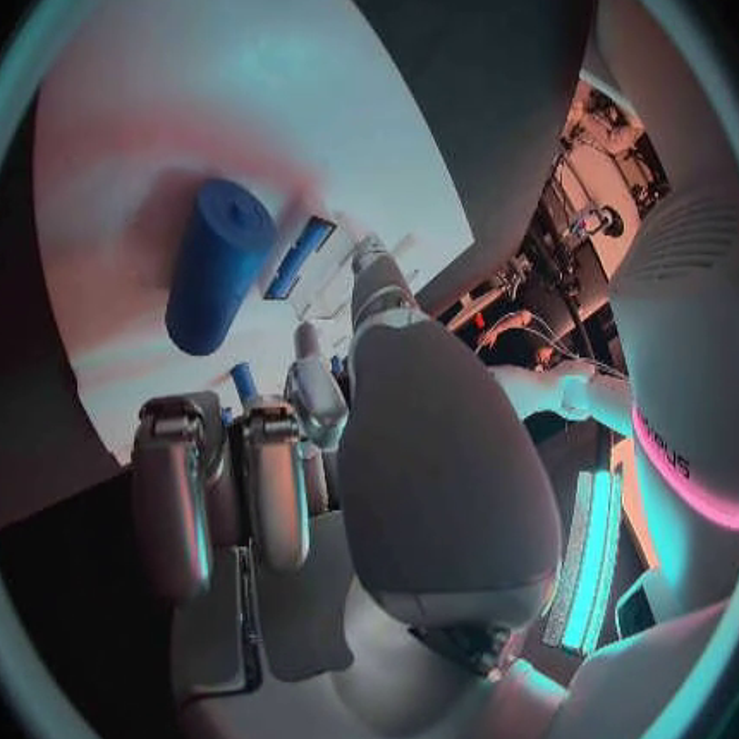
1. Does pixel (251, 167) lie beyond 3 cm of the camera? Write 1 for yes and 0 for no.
1
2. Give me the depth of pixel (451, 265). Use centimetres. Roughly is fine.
33 cm.
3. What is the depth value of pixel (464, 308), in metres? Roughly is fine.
1.61 m.
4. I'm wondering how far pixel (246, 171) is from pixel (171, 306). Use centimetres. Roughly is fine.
5 cm.
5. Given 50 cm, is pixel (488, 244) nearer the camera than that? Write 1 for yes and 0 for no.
1
